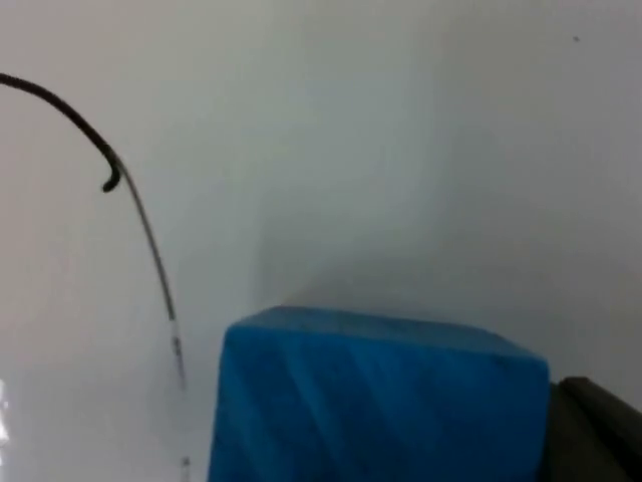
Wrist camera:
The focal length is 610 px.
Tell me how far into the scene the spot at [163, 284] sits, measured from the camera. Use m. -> 0.149 m
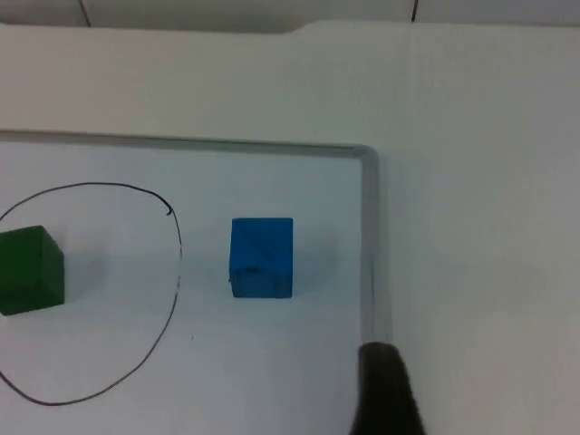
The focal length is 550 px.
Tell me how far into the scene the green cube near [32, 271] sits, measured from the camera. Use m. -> 0.415 m
